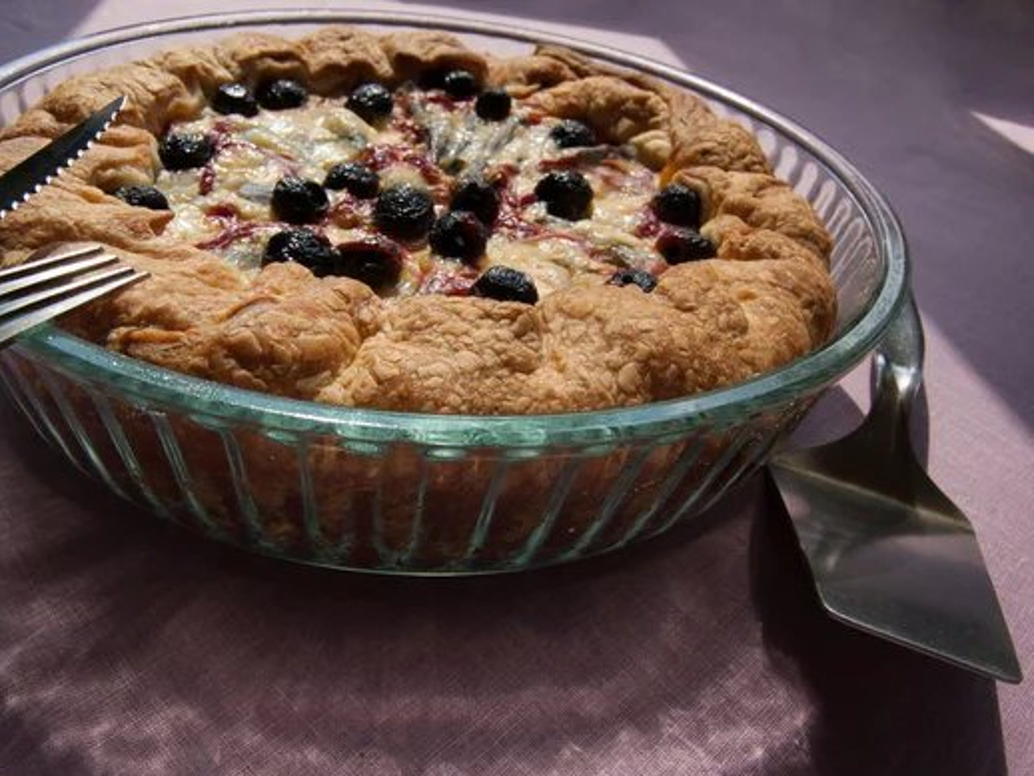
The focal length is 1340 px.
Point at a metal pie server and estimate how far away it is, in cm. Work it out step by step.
Pixel: (893, 529)
Edges: (873, 362), (949, 661)
Apparent size = sqrt((949 - 873)**2 + (661 - 362)**2) = 309 px
Real size ~ 7.9 cm
Distance = focal length * real size / apparent size = 1340 * 7.9 / 309 = 34.3 cm
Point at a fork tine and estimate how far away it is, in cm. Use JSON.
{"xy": [36, 310], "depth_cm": 29.8}
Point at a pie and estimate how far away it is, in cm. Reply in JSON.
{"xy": [422, 224], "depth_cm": 39.3}
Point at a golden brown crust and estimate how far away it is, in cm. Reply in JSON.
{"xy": [424, 332], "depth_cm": 32.9}
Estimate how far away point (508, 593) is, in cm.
33.3
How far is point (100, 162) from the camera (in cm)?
39.0
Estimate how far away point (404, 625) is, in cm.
32.3
